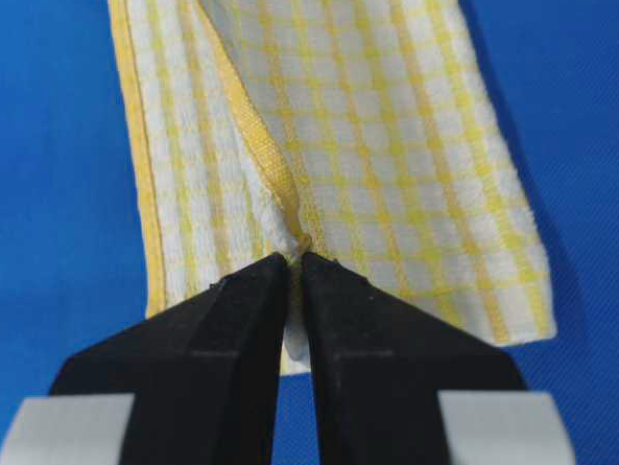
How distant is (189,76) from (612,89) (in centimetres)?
15.2

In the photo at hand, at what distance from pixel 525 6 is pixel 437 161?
0.07 m

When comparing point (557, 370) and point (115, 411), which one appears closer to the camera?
point (115, 411)

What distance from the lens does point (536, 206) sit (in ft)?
0.76

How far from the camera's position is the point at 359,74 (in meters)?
0.25

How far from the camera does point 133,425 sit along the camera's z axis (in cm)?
7.1

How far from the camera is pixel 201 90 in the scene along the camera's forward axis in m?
0.25

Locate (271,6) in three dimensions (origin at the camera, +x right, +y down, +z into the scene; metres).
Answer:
(-0.014, -0.084, 0.255)

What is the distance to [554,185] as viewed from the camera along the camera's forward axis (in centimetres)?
23.2

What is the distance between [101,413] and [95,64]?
23.9 centimetres

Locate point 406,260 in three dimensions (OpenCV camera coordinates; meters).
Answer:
(0.032, 0.009, 0.227)

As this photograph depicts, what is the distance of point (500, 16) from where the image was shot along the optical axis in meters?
0.26

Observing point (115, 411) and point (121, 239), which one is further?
point (121, 239)

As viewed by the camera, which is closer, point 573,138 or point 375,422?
point 375,422

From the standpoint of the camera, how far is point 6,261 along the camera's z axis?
0.27m

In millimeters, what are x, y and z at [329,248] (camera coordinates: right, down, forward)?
(7, 5, 226)

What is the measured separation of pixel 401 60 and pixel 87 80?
130 millimetres

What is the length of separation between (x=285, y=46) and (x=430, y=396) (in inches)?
7.73

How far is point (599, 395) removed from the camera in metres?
0.21

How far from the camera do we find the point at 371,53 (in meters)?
0.26

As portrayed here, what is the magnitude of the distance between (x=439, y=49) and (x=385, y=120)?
0.106 ft
